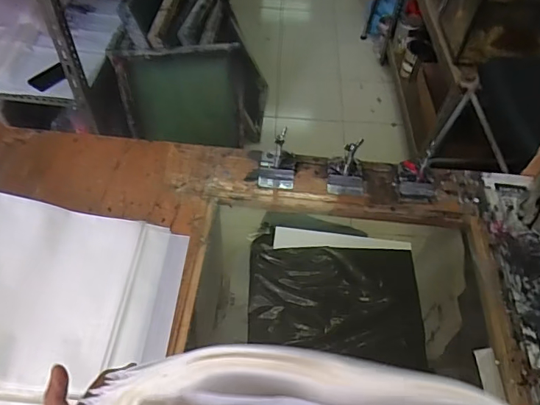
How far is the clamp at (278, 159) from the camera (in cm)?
77.3
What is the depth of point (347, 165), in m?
0.736
